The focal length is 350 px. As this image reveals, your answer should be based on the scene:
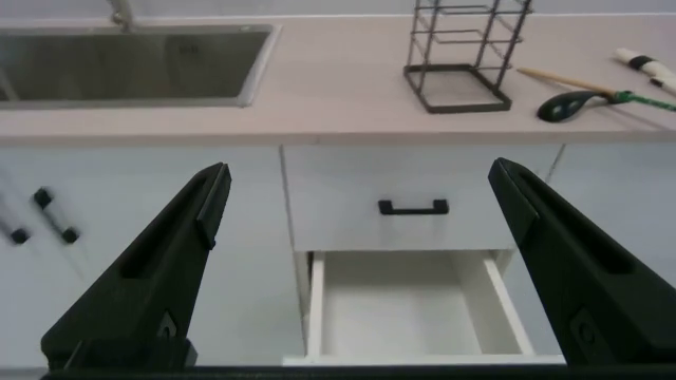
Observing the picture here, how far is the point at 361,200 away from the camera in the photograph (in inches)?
19.77

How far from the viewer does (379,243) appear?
563 mm

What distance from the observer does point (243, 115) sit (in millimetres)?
450

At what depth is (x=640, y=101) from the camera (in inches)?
18.22

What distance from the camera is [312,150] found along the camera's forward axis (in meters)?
0.445

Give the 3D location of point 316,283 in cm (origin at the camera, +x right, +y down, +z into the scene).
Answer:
(-3.1, 14.3, 56.8)

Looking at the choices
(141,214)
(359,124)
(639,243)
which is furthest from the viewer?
(639,243)

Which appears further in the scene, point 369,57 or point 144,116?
point 369,57

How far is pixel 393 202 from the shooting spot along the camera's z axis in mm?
506

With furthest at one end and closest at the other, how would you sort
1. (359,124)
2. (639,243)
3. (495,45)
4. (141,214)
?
1. (495,45)
2. (639,243)
3. (141,214)
4. (359,124)

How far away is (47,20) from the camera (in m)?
0.853

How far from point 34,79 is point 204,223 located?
100.4 centimetres

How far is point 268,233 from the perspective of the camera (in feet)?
1.771

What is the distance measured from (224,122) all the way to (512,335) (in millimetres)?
513

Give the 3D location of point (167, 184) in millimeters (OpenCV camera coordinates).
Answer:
(-232, -16, 480)

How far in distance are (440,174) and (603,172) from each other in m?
0.234

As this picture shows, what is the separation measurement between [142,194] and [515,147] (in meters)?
0.514

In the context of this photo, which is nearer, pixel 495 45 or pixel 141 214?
pixel 141 214

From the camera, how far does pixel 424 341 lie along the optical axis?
2.088 ft

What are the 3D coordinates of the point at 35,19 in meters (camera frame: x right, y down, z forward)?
(-0.739, -0.437, 0.861)

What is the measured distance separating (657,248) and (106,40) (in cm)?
116.9

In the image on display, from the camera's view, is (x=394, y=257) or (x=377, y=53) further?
(x=394, y=257)

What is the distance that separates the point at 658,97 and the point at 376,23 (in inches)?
21.52
